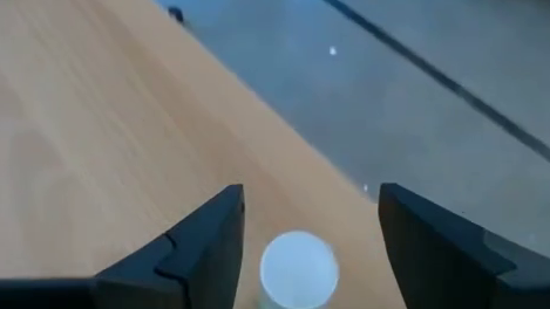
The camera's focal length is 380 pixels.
The actual distance between pixel (286, 213) and pixel (300, 227) is close to 1.0 centimeters.
Given pixel (442, 15) and the shelf board near (75, 98), the farther one from the lens is pixel (442, 15).
From the lens, pixel (286, 213) is about 20.4 centimeters away.
The vector from pixel (538, 199) to the shelf board near (75, 98) has a length of 161.2 centimeters.
Seen from the camera, pixel (538, 199) lies at a depth of 139.2 centimeters.
